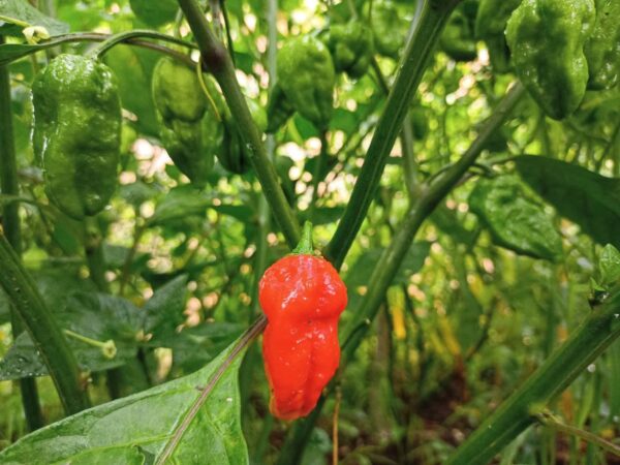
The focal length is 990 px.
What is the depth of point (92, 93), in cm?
34.5
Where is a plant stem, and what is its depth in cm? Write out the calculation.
Position in the image: (395, 264)
Edges: (277, 462), (519, 84)
Span in the image = sqrt((519 - 277)**2 + (462 - 84)**2) = 449 px
True span ~ 19.6 cm
Distance = focal length * true span / span in the image = 990 * 19.6 / 449 = 43.2 cm
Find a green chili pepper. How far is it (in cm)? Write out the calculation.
Position in the image: (78, 133)
Edges: (73, 55), (82, 216)
Span in the image = sqrt((82 - 73)**2 + (216 - 55)**2) = 161 px
True span ~ 5.8 cm
Distance = focal length * true span / span in the image = 990 * 5.8 / 161 = 35.7 cm
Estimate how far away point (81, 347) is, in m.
0.41
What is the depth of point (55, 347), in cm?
36.7
